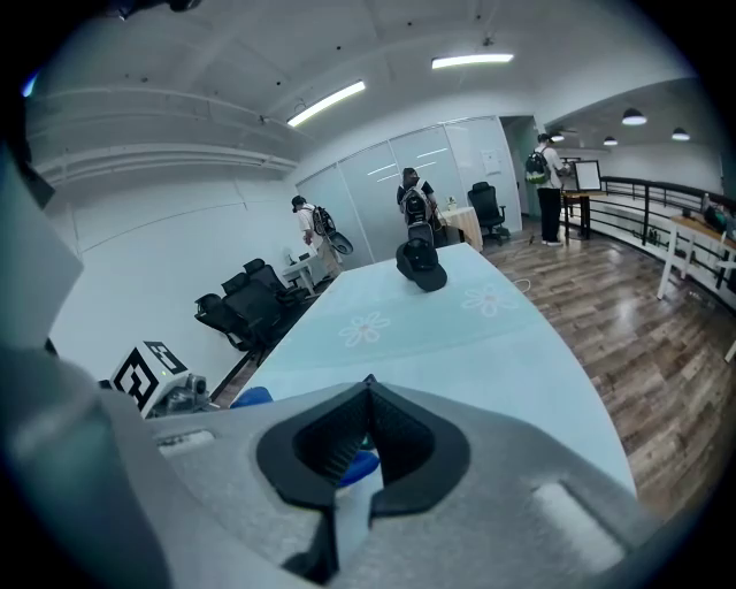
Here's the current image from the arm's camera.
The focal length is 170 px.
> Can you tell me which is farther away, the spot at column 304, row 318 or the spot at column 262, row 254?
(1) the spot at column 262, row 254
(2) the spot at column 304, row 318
(1) the spot at column 262, row 254
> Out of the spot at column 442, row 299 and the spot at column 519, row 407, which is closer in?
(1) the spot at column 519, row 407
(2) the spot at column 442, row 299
(1) the spot at column 519, row 407
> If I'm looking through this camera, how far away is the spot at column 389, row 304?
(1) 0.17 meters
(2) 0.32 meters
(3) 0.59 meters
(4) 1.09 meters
(3) 0.59 meters
